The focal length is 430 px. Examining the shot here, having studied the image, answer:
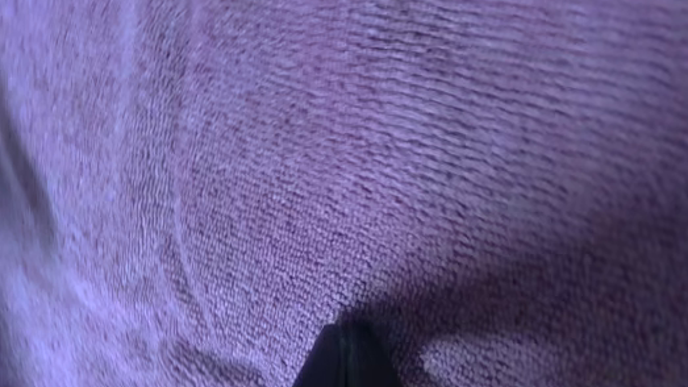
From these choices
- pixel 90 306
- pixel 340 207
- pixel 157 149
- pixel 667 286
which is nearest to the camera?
pixel 667 286

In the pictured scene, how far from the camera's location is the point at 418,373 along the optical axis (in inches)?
3.43

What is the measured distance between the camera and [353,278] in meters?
0.09

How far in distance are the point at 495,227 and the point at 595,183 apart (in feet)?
0.06

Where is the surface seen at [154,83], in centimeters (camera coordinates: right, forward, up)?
(-4.9, 11.0, 2.9)

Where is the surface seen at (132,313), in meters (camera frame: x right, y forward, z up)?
(-0.063, 0.126, -0.036)

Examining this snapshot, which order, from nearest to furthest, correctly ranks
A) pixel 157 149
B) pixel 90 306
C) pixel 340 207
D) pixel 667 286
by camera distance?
pixel 667 286, pixel 340 207, pixel 157 149, pixel 90 306

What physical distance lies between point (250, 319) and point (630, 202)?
8.4cm

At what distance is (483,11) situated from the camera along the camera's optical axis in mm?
73

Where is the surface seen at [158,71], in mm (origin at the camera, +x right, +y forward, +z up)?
(-48, 109, 31)

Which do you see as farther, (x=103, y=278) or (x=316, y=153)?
(x=103, y=278)

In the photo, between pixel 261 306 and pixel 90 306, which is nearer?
pixel 261 306

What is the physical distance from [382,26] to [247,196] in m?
0.05

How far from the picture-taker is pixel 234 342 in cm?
10.9

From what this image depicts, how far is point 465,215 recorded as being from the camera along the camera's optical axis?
0.257ft

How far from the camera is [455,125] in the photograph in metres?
0.08

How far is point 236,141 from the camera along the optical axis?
0.10 meters

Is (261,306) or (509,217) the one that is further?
(261,306)

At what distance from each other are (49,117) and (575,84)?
0.483ft

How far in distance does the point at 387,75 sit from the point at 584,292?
52 mm

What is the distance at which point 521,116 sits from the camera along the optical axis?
0.07 meters

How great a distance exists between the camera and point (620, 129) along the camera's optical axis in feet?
0.22

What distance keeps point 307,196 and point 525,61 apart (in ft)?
0.16
